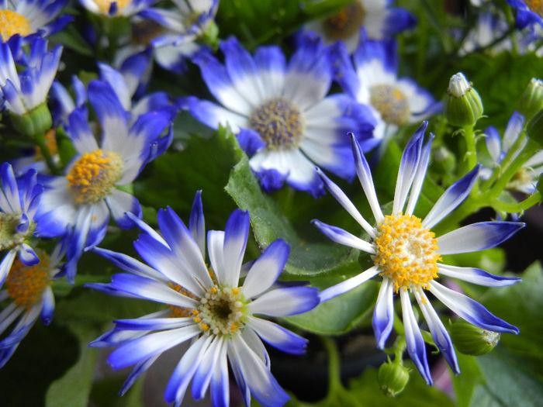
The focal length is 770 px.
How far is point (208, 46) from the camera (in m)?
0.14
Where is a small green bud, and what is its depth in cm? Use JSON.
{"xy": [462, 102], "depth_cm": 11.4}
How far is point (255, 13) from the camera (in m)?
0.15
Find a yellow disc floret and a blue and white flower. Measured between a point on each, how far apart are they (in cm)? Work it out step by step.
Yellow disc floret: pixel (406, 251), depth ≈ 10.9 cm
Blue and white flower: pixel (418, 255), depth ≈ 11.2 cm
Offset across the image ≈ 0.2 cm
Depth offset = 11.2 - 10.9 = 0.3 cm
Distance = √(offset across the image² + depth offset²) = √(0.2² + 0.3²) = 0.4 cm
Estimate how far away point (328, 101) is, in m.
0.14
